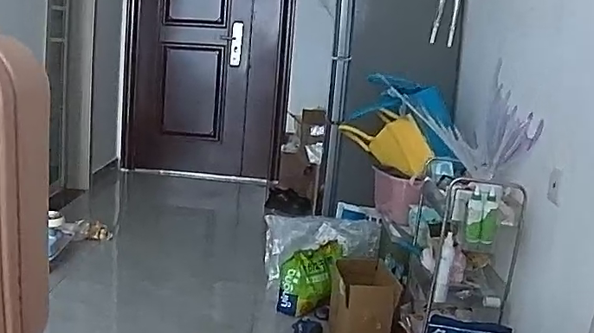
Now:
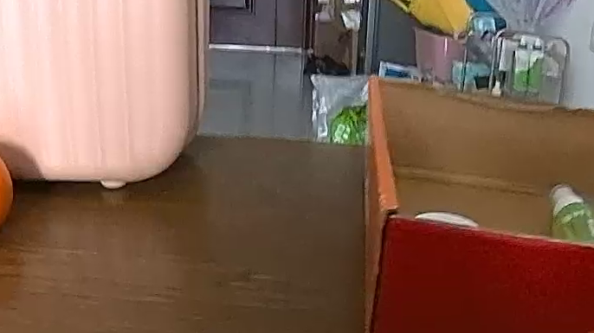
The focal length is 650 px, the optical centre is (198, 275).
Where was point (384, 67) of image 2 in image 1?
[342, 209]
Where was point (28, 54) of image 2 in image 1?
out of view
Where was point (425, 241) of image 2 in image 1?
out of view
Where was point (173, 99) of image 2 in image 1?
out of view
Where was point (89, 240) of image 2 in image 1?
out of view
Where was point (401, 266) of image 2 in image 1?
out of view
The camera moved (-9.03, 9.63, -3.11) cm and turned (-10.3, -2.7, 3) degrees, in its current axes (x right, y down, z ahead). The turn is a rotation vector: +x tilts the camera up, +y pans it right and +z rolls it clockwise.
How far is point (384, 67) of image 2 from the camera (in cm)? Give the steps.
Same point in image 1: (342, 209)
Lens distortion: too large to triangulate
Estimated depth ≈ 265.2 cm
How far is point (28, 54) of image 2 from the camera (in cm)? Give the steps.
Same point in image 1: out of view, so can't triangulate
Estimated depth ≈ 35.0 cm
